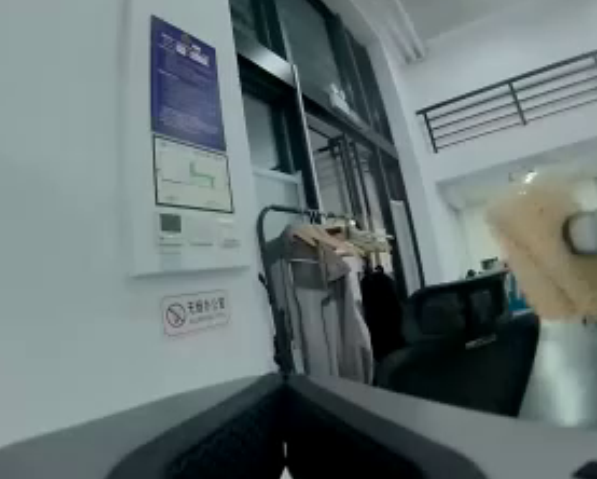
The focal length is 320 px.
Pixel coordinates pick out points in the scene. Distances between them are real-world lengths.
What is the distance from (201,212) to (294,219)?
555 millimetres

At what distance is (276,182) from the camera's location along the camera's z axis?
192.3cm

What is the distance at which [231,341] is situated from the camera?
0.991 m

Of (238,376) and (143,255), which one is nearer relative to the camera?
(143,255)

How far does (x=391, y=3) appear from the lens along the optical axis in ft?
13.367

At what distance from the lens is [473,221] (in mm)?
5458

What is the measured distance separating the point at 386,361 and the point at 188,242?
622 mm

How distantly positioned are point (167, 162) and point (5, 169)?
42.3cm

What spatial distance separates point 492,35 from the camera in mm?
4537

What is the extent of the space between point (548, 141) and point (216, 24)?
17.072ft

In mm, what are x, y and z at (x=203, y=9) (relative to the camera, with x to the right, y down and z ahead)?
(-377, -943, 1115)

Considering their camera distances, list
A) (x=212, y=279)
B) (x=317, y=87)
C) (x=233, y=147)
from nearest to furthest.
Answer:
(x=212, y=279)
(x=233, y=147)
(x=317, y=87)

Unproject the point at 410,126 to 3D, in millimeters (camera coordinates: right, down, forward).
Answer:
(1705, -1685, 4627)

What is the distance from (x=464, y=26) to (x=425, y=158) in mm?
2640

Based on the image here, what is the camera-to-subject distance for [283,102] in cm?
222.8

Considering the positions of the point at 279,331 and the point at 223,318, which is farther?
the point at 279,331

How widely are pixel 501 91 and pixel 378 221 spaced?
3.441m

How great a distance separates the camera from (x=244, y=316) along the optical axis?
1060 mm

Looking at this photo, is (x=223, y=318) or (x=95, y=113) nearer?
(x=95, y=113)

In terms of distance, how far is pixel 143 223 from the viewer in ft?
2.515

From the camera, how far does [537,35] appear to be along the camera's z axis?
414.6 centimetres

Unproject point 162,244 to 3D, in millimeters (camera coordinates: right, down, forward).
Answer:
(-353, 17, 802)

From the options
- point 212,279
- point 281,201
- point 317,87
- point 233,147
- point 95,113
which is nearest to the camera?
point 95,113
